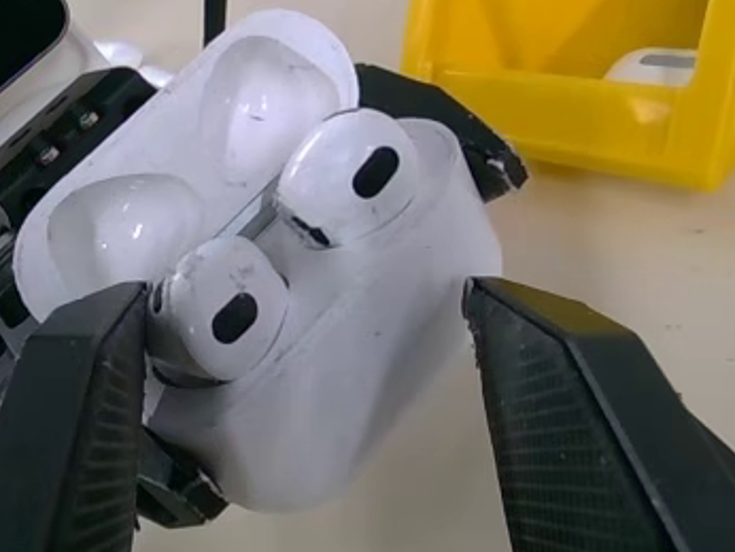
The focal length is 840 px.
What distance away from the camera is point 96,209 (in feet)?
0.37

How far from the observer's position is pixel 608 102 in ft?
0.92

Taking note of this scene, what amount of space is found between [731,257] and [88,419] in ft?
0.78

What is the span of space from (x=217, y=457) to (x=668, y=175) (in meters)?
0.21

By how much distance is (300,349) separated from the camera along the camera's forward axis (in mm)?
105

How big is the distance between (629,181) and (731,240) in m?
0.04

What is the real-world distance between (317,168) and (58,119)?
3.11 inches

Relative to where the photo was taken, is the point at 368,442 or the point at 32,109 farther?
the point at 32,109

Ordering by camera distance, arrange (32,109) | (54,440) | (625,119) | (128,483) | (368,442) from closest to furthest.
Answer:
(54,440) → (128,483) → (368,442) → (32,109) → (625,119)

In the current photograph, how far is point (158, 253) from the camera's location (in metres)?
0.11

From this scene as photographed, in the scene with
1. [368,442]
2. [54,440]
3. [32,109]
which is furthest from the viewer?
[32,109]

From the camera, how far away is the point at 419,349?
113 millimetres

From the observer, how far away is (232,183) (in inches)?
4.41

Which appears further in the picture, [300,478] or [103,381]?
[300,478]

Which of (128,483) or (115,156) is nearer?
(128,483)

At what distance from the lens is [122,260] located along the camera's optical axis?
111 millimetres

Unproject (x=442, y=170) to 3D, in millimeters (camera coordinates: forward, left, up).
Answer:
(112, -10, 14)

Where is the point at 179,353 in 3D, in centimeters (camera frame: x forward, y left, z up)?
(10.2, 2.3, -0.9)

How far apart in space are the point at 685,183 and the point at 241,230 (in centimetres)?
20.3

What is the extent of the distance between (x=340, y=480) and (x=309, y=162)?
4.1cm

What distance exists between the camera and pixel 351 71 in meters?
0.12

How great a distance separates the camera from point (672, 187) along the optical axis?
11.41 inches

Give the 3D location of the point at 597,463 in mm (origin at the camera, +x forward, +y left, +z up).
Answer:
(69, -18, -15)
